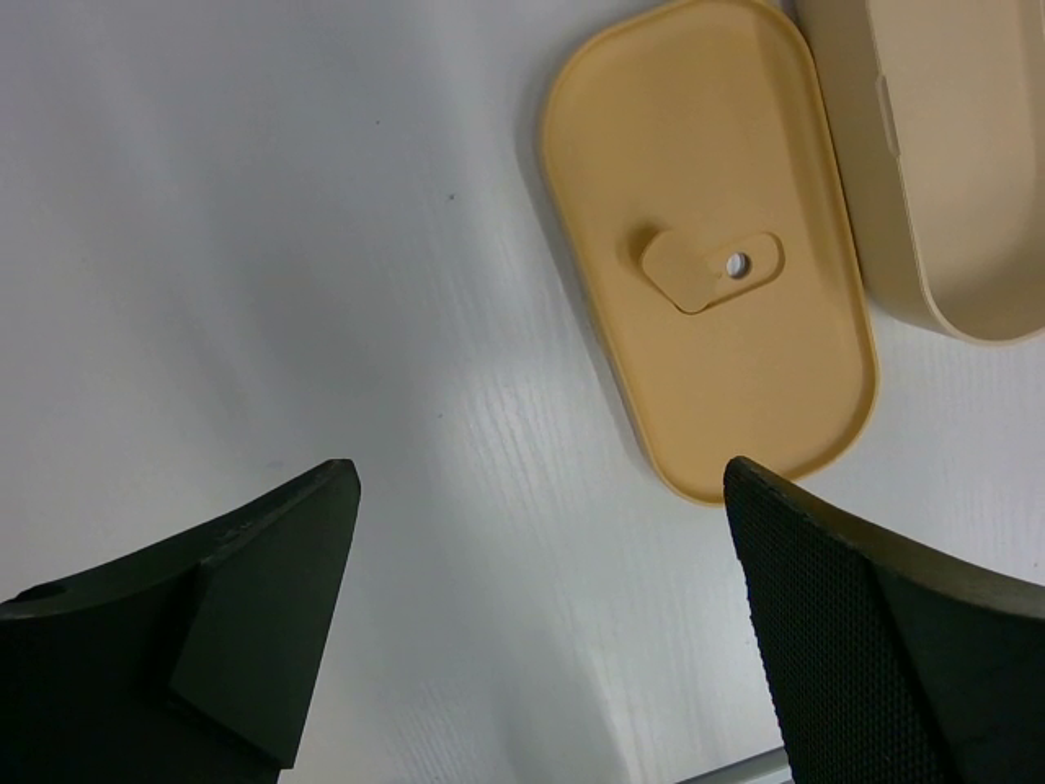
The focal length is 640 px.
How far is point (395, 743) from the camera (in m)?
0.284
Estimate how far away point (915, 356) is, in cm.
26.8
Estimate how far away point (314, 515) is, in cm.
12.2
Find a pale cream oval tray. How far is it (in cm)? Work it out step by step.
Pixel: (691, 170)
Opposite edges: (588, 289), (843, 204)
Apparent span = sqrt((843 - 588)**2 + (289 - 204)**2) = 269 px
Actual span ~ 10.1 cm
Distance from the camera = focal length * actual span / apparent span = 640 * 10.1 / 269 = 24.0 cm
